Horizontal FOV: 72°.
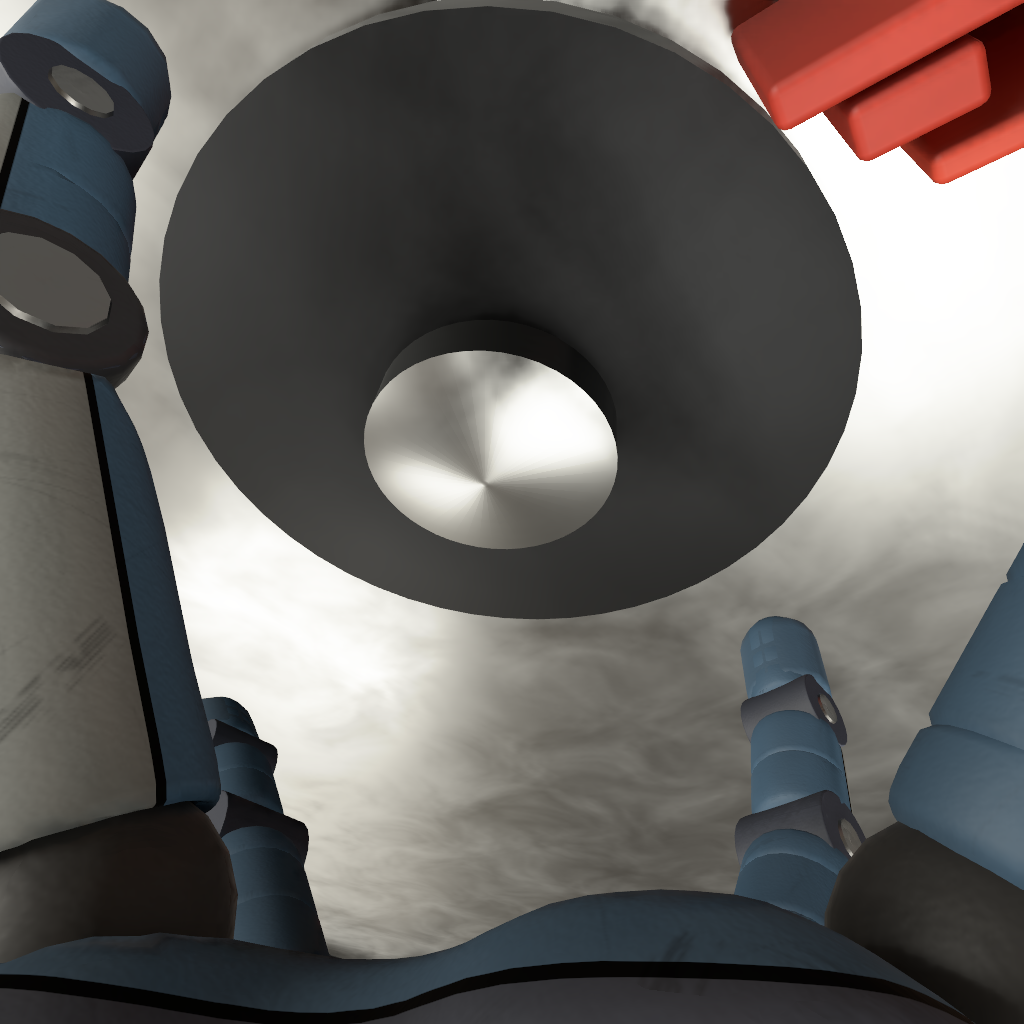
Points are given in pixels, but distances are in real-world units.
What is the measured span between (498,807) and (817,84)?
16.16 inches

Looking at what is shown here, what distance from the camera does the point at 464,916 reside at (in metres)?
0.589

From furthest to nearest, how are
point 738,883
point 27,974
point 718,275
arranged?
point 718,275
point 738,883
point 27,974

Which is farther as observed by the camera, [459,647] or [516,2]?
[459,647]

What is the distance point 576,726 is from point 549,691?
0.034 m

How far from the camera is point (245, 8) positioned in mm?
156

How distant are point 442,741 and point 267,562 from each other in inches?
5.97

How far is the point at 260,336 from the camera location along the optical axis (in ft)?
0.640

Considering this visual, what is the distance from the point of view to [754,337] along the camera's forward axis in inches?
7.11

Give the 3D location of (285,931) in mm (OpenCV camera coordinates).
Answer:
(-32, 60, 101)

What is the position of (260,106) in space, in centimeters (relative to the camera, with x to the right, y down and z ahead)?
(-5.7, -9.1, 15.8)

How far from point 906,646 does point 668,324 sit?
19.0 cm

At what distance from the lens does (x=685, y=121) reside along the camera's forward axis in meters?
0.151

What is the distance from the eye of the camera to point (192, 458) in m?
0.254

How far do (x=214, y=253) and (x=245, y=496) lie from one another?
10.5cm

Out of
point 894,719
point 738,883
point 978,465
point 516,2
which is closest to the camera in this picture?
point 738,883

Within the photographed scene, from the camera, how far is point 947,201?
16.9 cm

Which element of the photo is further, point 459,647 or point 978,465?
point 459,647

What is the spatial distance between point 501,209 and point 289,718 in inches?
12.12

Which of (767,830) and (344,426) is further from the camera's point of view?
(344,426)

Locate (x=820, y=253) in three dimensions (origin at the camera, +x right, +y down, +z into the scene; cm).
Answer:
(7.3, -6.1, 16.8)

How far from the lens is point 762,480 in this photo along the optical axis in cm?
21.5

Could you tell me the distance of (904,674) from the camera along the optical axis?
29.8 centimetres
